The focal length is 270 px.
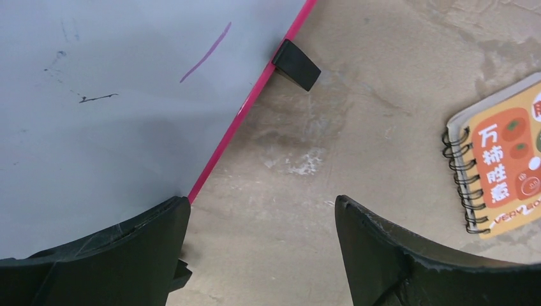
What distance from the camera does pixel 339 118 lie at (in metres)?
0.181

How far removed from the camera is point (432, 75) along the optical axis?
179 mm

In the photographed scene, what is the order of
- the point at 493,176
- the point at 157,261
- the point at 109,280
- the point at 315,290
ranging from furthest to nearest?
the point at 315,290 > the point at 493,176 > the point at 157,261 > the point at 109,280

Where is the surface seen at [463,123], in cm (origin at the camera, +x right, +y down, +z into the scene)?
(12.5, -2.1, 17.9)

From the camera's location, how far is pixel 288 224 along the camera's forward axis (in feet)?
0.659

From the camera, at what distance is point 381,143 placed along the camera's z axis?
0.621ft

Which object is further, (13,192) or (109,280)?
(13,192)

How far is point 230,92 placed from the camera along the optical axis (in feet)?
0.474

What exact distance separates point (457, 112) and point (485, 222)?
3.48 inches

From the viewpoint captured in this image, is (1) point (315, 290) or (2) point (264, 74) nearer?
(2) point (264, 74)

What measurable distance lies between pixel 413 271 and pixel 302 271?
0.531 feet

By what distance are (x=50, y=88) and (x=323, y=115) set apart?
14.5 cm

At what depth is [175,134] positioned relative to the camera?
14.2 cm

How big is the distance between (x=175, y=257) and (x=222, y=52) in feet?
0.333

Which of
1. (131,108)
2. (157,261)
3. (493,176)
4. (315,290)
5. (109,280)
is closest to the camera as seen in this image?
(109,280)

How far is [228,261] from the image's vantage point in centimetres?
20.5

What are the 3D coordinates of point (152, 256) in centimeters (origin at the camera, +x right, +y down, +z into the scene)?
(-4.6, 3.8, 10.3)

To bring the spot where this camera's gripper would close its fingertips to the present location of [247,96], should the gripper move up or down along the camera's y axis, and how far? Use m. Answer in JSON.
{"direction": "up", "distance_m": 0.057}

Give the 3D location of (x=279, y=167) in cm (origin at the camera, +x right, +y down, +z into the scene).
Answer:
(0.3, 0.8, 18.7)

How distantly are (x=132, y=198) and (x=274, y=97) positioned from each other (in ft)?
0.327

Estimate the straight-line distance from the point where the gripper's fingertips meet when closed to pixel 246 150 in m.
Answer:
0.044

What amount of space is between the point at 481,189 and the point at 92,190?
251 millimetres

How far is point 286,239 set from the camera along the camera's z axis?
0.671 feet

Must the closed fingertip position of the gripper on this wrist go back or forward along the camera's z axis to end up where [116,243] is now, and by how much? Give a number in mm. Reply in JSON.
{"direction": "back", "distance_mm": 67}

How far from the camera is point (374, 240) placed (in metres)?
0.091

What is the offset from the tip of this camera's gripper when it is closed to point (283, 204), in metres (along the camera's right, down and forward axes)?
(0.014, 0.010, 0.047)
